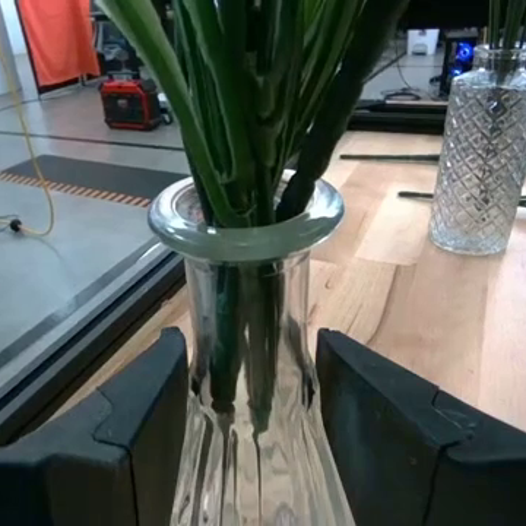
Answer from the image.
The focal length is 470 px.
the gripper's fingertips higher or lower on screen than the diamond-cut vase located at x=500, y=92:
lower
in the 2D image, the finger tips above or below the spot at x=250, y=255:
below
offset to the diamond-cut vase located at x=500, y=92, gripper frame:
0.166 metres to the right / 0.058 metres up / 0.209 metres forward
